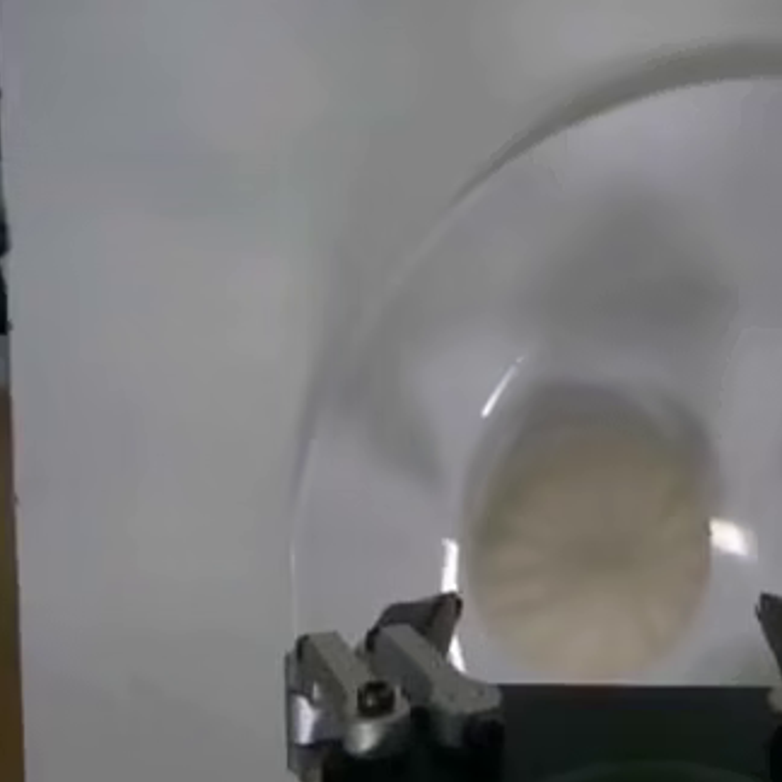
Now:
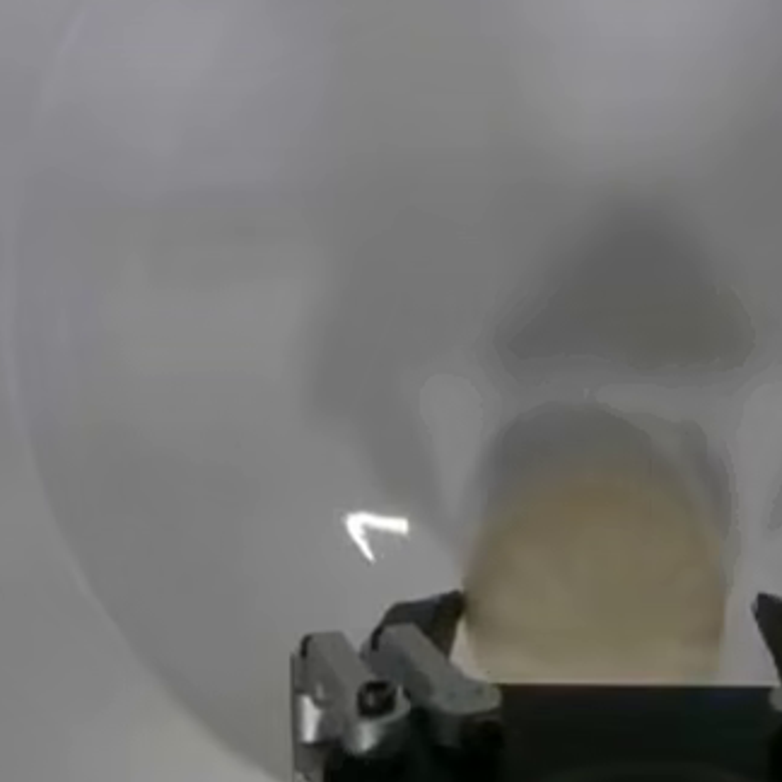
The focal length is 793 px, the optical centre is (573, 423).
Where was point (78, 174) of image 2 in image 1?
[345, 450]
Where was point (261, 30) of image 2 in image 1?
[500, 323]
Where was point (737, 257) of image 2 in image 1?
out of view
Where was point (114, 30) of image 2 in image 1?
[378, 329]
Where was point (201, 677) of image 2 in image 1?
out of view
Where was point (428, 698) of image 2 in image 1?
on the gripper
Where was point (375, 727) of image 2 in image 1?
on the gripper
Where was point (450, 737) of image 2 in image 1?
on the gripper
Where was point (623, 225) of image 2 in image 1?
out of view
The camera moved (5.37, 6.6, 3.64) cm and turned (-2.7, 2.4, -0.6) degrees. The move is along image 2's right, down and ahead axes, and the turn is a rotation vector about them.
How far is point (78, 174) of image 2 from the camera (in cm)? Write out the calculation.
Same point in image 1: (345, 450)
Lens distortion: small
Corrected for the turn = (345, 450) rotated by (2.7, -2.4, 0.6) degrees = (309, 410)
Disparity in y = 410 - 174 = 236 px
Pixels from centre = 410 - 423 = -13 px
Depth = (focal length × move down - pixels from centre × move ahead) / disparity = (793 × 6.6 - (-13) × 3.64) / 236 = (5233.8 - (-47.32)) / 236 = 5281.12 / 236 = 22.4 cm
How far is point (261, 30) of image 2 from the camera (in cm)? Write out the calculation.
Same point in image 1: (500, 323)
Lens distortion: small
Corrected for the turn = (500, 323) rotated by (2.7, -2.4, 0.6) degrees = (467, 283)
Disparity in y = 283 - 30 = 253 px
Pixels from centre = 283 - 423 = -140 px
Depth = (focal length × move down - pixels from centre × move ahead) / disparity = (793 × 6.6 - (-140) × 3.64) / 253 = (5233.8 - (-509.6)) / 253 = 5743.4 / 253 = 22.7 cm
